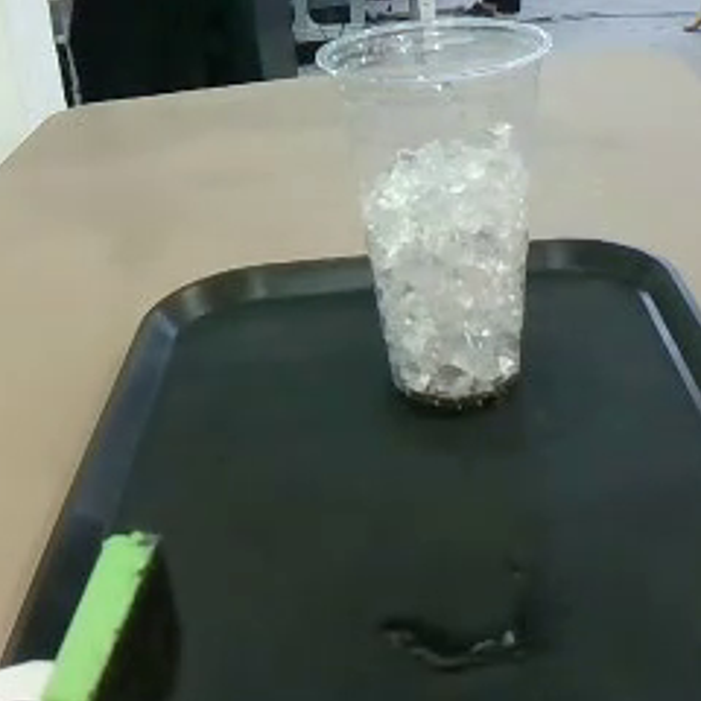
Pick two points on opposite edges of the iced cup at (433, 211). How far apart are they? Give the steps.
Real span ≈ 15.3 cm
Opposite edges: (433, 24), (433, 407)
Apparent span = 407 − 24 = 383 px
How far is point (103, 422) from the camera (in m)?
0.422
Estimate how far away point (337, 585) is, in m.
0.327
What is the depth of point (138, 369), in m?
0.470
